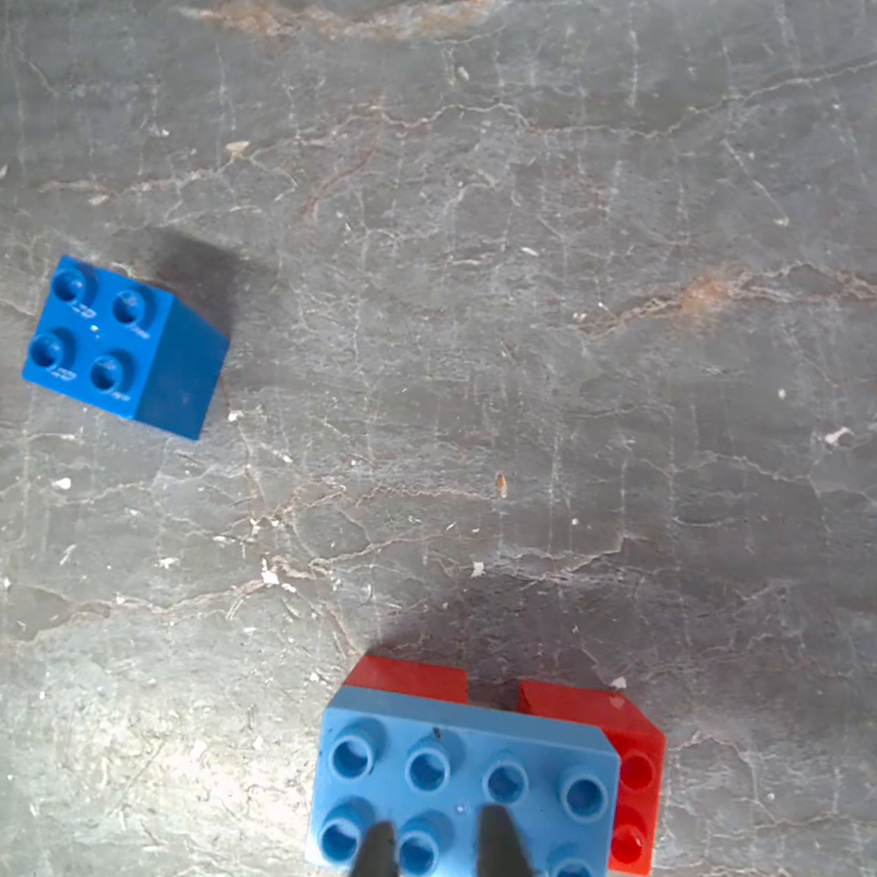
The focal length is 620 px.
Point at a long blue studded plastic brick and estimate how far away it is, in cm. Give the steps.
Position in the image: (419, 761)
Endpoints: (317, 773), (612, 823)
Size in the image = √((612 − 317)² + (823 − 773)²) = 299 px
Real size ≈ 6.4 cm
Distance from the camera = focal length × real size / size in the image = 620 × 6.4 / 299 = 13.3 cm
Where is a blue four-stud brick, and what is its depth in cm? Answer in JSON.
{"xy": [126, 348], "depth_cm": 15.7}
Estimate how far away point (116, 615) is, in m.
0.195
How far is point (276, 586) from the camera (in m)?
0.193
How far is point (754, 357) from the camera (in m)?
0.189
